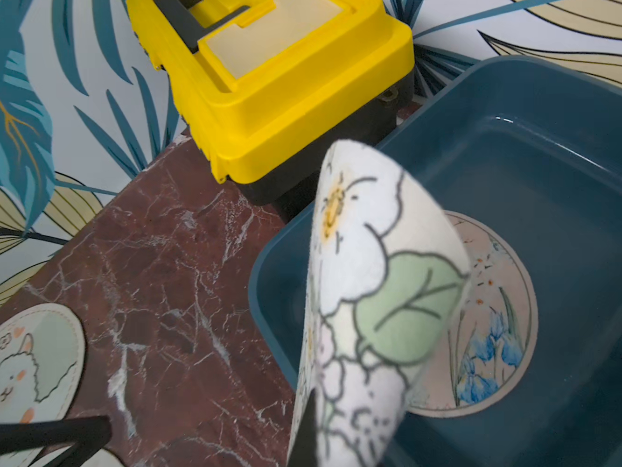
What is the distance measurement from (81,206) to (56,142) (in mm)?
100

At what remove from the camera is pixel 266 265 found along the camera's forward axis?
0.275 meters

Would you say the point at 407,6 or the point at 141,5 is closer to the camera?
the point at 141,5

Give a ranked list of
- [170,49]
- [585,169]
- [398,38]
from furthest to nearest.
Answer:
[585,169] > [170,49] > [398,38]

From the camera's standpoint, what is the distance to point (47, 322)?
39.8cm

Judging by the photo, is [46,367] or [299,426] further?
[46,367]

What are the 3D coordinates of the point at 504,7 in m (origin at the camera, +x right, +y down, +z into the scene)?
(0.190, -0.206, 0.289)

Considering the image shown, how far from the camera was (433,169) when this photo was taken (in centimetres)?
34.1

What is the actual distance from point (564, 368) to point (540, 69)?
0.251m

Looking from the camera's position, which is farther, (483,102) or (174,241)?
(174,241)

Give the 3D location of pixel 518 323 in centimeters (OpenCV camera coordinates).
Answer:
(17.1, 6.9, 24.9)

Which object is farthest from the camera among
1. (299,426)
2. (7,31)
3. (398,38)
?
(7,31)

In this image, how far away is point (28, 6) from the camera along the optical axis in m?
0.380

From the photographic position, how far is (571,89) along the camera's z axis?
0.901 feet

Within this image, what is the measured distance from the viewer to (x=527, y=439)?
216mm

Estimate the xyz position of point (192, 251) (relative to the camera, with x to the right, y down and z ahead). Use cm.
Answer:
(-14.1, 2.0, 39.2)

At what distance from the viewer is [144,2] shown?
323 millimetres

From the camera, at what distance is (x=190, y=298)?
0.364 m

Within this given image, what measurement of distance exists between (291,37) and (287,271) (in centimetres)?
18.2

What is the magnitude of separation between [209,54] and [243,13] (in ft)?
0.159

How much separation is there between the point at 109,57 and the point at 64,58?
53mm

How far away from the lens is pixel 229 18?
0.871ft

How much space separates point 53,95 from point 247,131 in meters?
0.378
